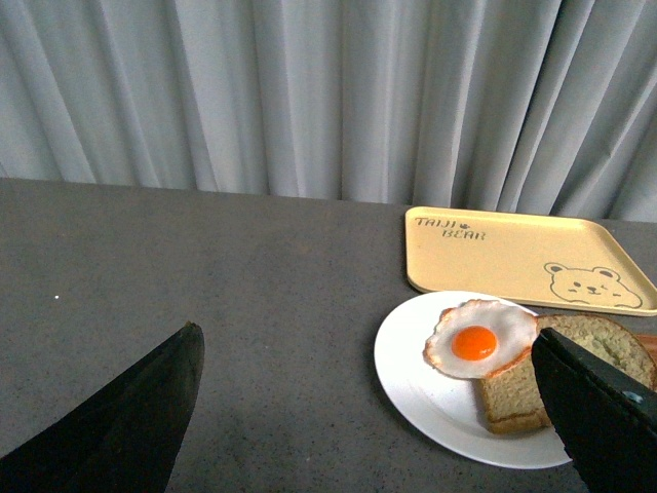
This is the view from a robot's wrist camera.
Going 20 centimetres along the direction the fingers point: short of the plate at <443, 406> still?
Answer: No
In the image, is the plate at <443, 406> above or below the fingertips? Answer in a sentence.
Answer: In the image, the plate at <443, 406> is below the fingertips.
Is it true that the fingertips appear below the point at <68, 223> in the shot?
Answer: Yes.
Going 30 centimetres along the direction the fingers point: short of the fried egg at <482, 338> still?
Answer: No
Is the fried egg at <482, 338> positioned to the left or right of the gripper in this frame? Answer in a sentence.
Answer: Aligning the TCP with the fried egg at <482, 338> requires a shift to the right.
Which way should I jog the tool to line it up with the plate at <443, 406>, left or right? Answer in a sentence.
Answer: To grasp the plate at <443, 406>, the jaws have to slide right.
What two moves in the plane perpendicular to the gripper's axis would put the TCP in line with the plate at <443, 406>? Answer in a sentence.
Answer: In the gripper frame, pointing the fingers straight at the plate at <443, 406> calls for a shift of 9.3 centimetres to the right and 22.6 centimetres down.
